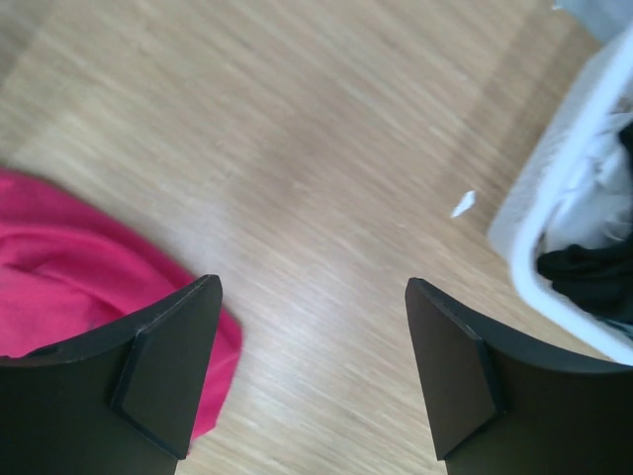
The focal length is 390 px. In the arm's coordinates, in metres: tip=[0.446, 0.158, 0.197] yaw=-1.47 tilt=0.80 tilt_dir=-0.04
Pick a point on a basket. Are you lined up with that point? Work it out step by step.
Basket: at (603, 86)
Going straight down, the gripper lands at: (283, 241)
Offset right in the image ~ 0.191 m
Offset up in the image ~ 0.105 m
Image right, in the arm's axes = (cos(yaw), sin(yaw)) = (cos(-1.47), sin(-1.47)) = (0.101, -0.995)
Image up, in the arm's axes = (-sin(yaw), cos(yaw)) = (0.995, 0.101)
Move = offset right * image right + offset up * image up = 0.191 * (0.101, -0.995) + 0.105 * (0.995, 0.101) = (0.124, -0.179) m
New position = tip + move = (0.446, 0.158) + (0.124, -0.179) = (0.570, -0.021) m
Distance to move = sqrt(0.124**2 + (-0.179)**2) = 0.218 m
Lined up (within 0.02 m)? 0.218 >= 0.02, so no
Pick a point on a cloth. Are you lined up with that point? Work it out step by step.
Cloth: at (77, 271)
Going straight down, the gripper lands at: (283, 241)
Offset right in the image ~ -0.138 m
Offset up in the image ~ -0.014 m
Image right, in the arm's axes = (cos(yaw), sin(yaw)) = (cos(-1.47), sin(-1.47)) = (0.101, -0.995)
Image up, in the arm's axes = (-sin(yaw), cos(yaw)) = (0.995, 0.101)
Move = offset right * image right + offset up * image up = -0.138 * (0.101, -0.995) + (-0.014) * (0.995, 0.101) = (-0.028, 0.136) m
New position = tip + move = (0.446, 0.158) + (-0.028, 0.136) = (0.418, 0.294) m
Distance to move = sqrt((-0.028)**2 + 0.136**2) = 0.139 m
Lined up (within 0.02 m)? 0.139 >= 0.02, so no
